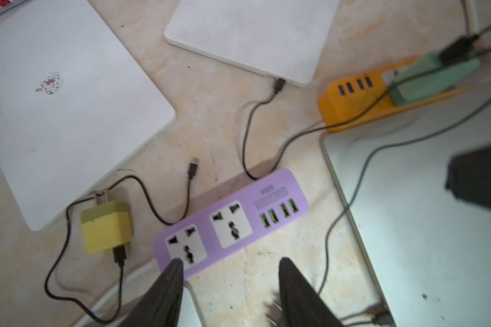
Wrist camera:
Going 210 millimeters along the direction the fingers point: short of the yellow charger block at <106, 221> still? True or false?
false
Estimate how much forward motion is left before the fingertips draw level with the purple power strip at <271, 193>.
approximately 93 millimeters
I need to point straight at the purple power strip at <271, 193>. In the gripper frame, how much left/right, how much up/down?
44 millimeters right and 22 millimeters down
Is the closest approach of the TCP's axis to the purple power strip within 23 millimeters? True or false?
false
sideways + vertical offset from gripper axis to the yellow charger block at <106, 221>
131 millimeters left and 53 millimeters down
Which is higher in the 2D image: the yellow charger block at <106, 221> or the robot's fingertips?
the yellow charger block at <106, 221>
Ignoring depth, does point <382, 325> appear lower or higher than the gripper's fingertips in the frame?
lower
